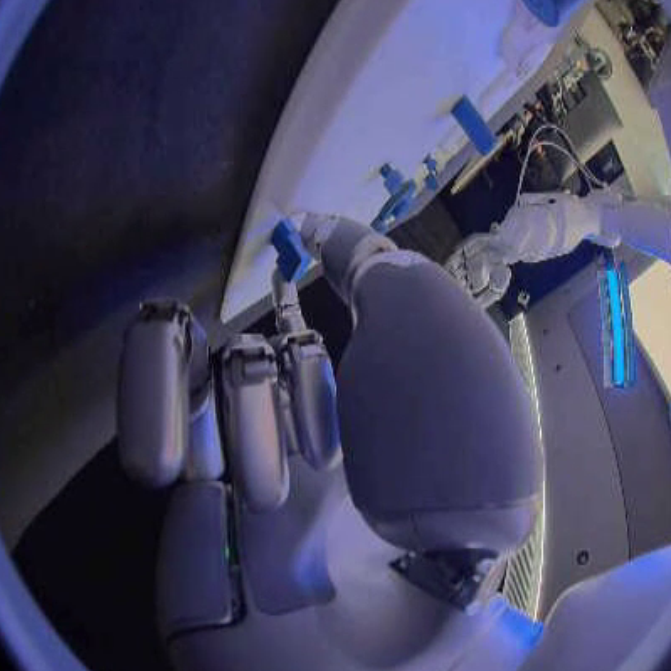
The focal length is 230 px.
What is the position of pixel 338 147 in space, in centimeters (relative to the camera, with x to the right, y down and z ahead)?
(0.1, -6.1, 7.8)

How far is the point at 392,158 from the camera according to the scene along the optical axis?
0.403 feet

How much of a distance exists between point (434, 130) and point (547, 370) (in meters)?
2.167

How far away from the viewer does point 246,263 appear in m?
0.130

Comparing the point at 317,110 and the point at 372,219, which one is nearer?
the point at 317,110

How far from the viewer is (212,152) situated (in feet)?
0.205

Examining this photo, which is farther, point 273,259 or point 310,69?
point 273,259

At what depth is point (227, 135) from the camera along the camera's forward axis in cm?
6.2

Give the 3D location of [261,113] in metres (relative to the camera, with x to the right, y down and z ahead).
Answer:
(-0.028, -0.064, 0.064)

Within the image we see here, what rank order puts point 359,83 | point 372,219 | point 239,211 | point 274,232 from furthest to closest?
1. point 372,219
2. point 274,232
3. point 239,211
4. point 359,83

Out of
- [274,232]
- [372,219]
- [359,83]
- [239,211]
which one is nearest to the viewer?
[359,83]

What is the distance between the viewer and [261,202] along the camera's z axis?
3.77 inches

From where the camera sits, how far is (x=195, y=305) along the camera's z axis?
0.130m

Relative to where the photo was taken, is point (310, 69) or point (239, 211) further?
point (239, 211)

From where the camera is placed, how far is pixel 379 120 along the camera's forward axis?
0.260 feet

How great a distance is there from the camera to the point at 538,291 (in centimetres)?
203.3

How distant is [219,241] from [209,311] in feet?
0.213

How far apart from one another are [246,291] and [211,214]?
8.1 centimetres

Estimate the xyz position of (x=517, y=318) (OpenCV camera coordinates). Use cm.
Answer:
(221.3, -12.8, 220.9)

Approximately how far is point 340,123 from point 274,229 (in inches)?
2.68

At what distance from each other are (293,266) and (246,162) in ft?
0.175

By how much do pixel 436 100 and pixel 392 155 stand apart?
0.128ft

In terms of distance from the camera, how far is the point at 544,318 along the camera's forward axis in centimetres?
180.7
